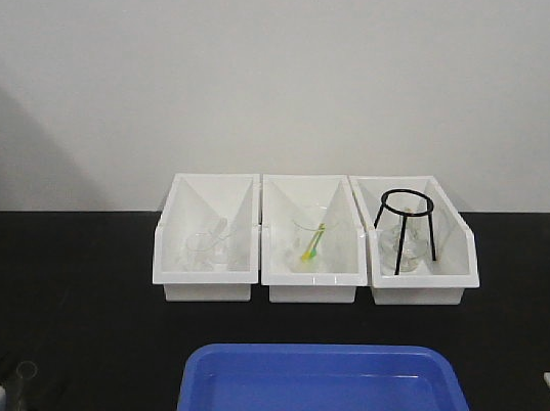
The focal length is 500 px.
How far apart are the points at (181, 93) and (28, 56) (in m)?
0.277
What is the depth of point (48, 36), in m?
0.879
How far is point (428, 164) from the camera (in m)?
0.972
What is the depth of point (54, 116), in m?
0.944
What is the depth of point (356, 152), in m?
0.961
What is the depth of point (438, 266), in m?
0.848
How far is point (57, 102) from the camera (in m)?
0.928
